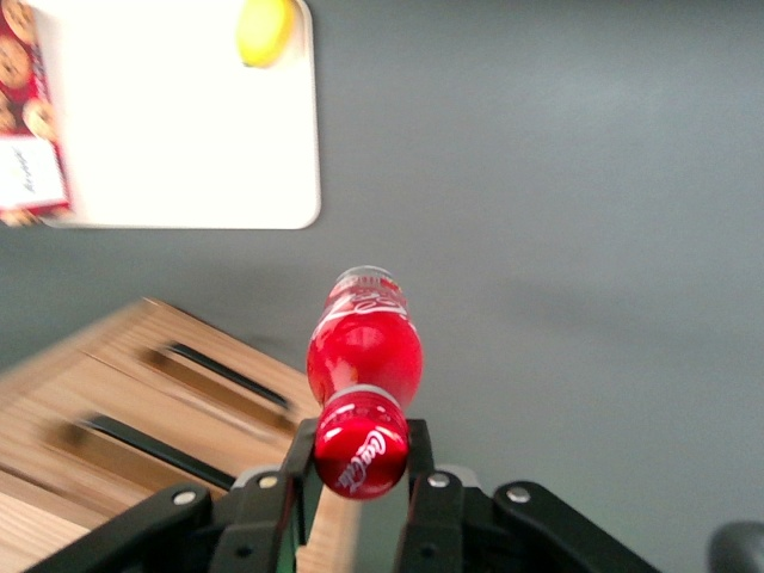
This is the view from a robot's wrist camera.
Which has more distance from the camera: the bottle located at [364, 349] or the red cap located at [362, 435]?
the bottle
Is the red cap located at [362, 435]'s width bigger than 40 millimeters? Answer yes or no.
no
